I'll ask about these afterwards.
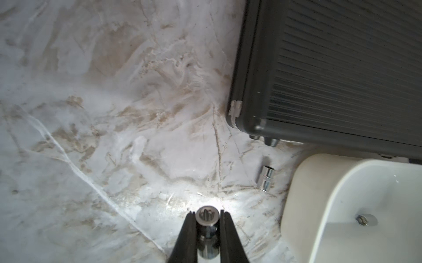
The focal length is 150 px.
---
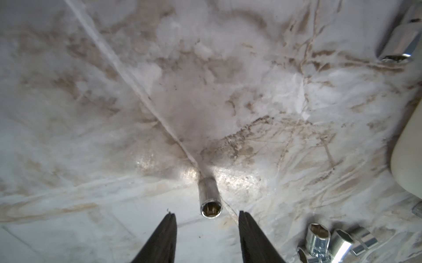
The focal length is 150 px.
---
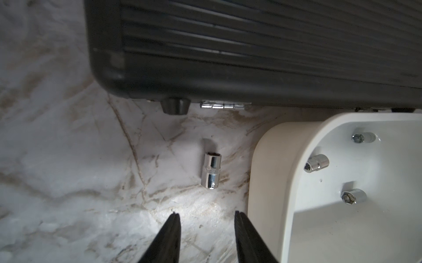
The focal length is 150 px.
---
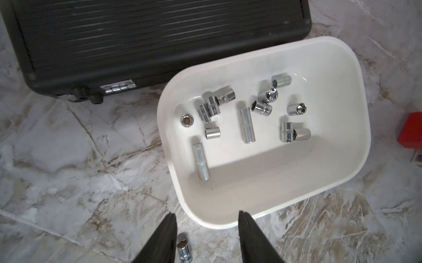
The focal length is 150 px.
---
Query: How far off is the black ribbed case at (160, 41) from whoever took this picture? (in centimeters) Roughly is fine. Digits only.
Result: 14
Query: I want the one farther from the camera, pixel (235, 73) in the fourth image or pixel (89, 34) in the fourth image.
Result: pixel (235, 73) in the fourth image
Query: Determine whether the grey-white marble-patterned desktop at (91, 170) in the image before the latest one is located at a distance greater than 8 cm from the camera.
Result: Yes
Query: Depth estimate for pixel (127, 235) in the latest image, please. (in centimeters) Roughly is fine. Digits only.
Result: 21
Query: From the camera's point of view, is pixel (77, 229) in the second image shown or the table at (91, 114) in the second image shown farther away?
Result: pixel (77, 229) in the second image shown
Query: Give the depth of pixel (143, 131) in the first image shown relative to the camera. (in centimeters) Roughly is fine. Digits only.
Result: 16
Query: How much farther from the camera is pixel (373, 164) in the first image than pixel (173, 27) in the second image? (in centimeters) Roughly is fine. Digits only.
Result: 6
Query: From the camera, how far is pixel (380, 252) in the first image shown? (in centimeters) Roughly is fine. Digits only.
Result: 25
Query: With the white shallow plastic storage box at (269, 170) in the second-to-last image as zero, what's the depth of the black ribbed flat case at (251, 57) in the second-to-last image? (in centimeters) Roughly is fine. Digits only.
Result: -4
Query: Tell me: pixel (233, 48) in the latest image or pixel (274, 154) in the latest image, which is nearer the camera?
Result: pixel (233, 48) in the latest image
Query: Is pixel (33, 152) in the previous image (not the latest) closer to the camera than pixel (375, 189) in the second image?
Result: Yes
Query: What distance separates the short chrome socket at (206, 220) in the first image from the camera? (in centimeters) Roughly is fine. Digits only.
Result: 8
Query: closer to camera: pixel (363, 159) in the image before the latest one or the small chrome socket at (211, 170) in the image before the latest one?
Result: small chrome socket at (211, 170) in the image before the latest one
